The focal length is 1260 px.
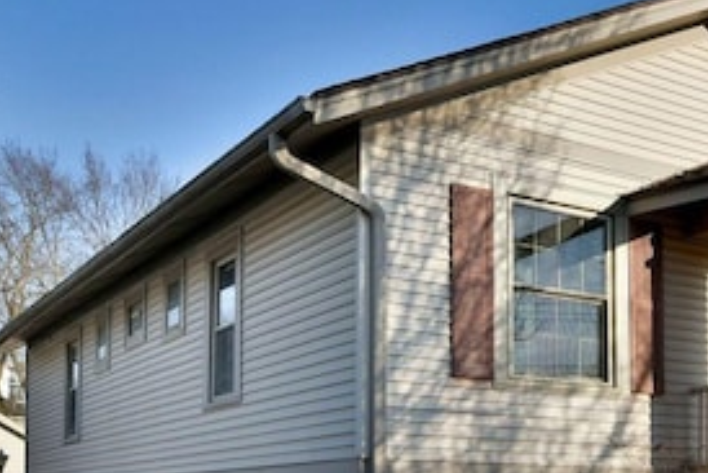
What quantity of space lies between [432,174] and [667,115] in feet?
9.02

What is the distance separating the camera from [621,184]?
11.2 m

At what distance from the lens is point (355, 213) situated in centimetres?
1000

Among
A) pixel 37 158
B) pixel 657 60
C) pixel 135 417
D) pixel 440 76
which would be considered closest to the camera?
pixel 440 76

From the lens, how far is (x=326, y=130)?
32.9 feet

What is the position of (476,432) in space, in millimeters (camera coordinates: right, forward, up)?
(984, 10087, -1579)

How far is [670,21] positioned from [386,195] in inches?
134

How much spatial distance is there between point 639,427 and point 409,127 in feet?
10.9

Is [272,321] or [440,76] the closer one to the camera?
[440,76]

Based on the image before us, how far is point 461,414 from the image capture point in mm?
10026

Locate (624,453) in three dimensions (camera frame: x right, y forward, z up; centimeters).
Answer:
(233, 1071, -188)

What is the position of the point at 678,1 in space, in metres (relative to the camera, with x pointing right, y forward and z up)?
(2.90, 11.17, 2.12)

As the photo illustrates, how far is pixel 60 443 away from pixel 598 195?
11.6 m

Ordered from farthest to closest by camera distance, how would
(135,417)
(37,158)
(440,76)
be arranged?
1. (37,158)
2. (135,417)
3. (440,76)

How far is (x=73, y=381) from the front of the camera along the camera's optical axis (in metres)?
19.7

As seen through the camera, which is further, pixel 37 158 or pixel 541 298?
pixel 37 158

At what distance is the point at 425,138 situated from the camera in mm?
10250

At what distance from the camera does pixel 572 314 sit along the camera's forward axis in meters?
10.8

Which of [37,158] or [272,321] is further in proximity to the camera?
[37,158]

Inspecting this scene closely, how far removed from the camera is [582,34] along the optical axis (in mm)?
10618

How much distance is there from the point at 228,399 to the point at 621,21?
5198 mm

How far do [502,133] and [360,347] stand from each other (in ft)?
7.43

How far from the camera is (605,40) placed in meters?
10.9
